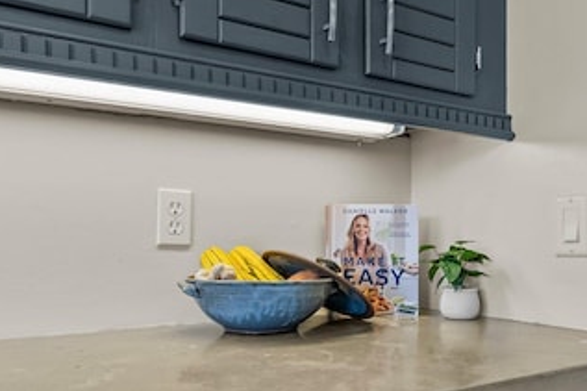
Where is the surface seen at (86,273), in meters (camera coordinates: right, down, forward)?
(-0.40, 0.15, 1.14)

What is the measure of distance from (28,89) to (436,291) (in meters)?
1.06

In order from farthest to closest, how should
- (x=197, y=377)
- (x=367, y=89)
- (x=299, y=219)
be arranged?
1. (x=299, y=219)
2. (x=367, y=89)
3. (x=197, y=377)

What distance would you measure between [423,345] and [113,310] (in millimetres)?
604

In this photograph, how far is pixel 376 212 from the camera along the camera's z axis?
1.42 meters

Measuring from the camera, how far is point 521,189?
4.47 ft

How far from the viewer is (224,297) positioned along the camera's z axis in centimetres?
107

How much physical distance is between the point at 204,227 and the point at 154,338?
298mm

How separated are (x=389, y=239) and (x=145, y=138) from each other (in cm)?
60

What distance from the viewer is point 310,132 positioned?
146 cm

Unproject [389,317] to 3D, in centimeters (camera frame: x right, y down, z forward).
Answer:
(23, 29, 136)

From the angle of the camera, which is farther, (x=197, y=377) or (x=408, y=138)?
(x=408, y=138)

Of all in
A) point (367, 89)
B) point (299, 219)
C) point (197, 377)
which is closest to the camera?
point (197, 377)

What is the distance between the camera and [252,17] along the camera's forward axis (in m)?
1.05

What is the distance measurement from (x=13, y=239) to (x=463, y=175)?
3.41ft

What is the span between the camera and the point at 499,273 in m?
1.39

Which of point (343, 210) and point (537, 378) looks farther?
point (343, 210)

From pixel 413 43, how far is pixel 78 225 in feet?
2.51

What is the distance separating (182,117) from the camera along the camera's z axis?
1.28 metres

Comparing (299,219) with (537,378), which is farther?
(299,219)

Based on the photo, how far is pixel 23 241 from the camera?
1.09 metres

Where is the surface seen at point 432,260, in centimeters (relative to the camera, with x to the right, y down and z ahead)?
(37, 18, 155)

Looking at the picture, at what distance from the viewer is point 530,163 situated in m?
1.35
